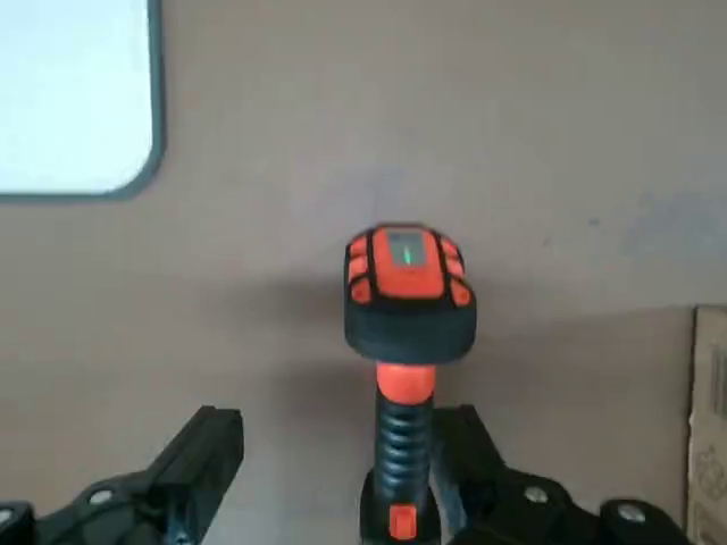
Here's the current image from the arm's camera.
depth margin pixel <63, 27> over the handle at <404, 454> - 4.9 cm
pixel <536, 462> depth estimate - 31.0 cm
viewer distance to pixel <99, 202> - 29.4 cm
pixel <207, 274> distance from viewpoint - 29.8 cm
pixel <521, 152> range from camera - 29.0 cm
